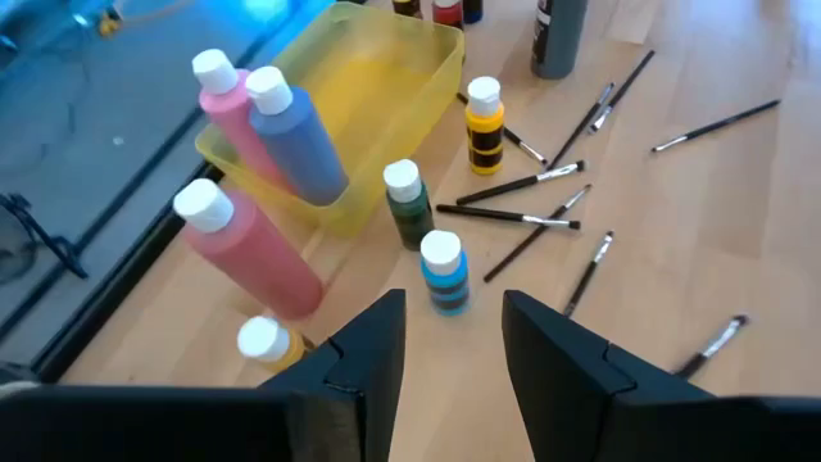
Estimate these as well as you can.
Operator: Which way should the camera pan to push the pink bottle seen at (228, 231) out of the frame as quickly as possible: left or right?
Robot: Right
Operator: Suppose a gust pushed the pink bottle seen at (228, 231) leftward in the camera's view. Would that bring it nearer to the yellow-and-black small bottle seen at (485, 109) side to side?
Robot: No
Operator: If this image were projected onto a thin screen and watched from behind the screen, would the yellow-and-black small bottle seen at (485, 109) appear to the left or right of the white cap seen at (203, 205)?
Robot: Left
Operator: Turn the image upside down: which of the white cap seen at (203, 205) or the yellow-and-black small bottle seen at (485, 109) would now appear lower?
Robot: The yellow-and-black small bottle
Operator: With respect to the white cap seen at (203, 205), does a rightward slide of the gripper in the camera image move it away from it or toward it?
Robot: Away from it
